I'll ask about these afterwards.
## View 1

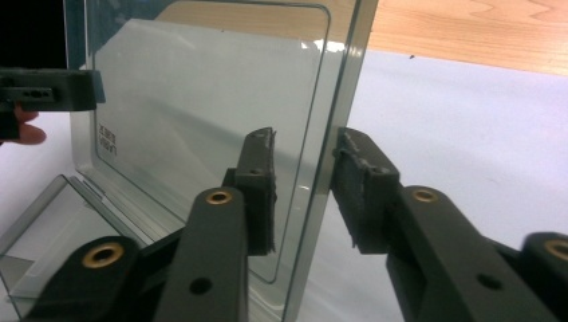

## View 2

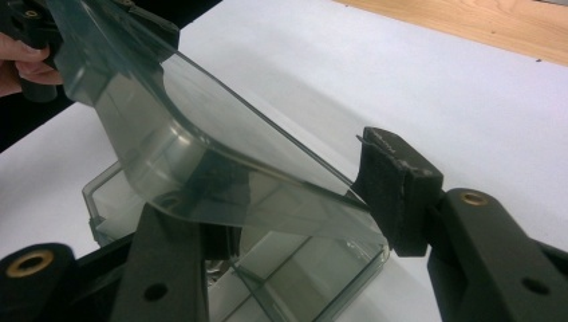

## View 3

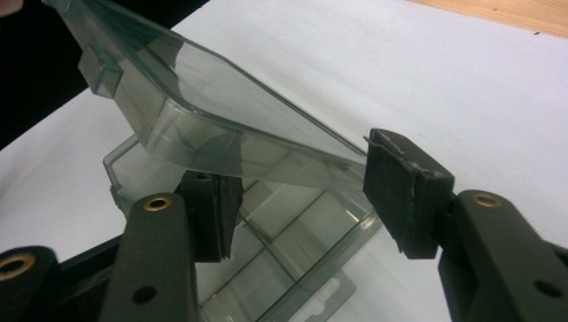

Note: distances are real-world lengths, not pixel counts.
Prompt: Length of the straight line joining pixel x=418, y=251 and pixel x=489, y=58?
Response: That's roughly 22 cm.

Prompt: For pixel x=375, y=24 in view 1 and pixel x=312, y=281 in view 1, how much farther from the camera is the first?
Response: About 11 cm.

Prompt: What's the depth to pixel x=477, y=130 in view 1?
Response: Around 16 cm.

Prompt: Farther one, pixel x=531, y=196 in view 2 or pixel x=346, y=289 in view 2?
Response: Pixel x=531, y=196 in view 2 is farther.

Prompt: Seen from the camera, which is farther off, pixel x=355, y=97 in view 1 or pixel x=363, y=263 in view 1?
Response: Pixel x=355, y=97 in view 1 is the more distant one.

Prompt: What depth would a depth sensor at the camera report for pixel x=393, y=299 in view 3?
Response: I'd say 16 cm.

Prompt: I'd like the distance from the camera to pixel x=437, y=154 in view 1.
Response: 16 cm, roughly.

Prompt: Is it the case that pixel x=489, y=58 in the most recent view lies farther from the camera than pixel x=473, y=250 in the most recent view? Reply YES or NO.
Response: YES

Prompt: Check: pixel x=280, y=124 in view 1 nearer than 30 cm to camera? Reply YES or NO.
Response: YES

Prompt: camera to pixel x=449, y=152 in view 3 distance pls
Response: 20 cm or so.

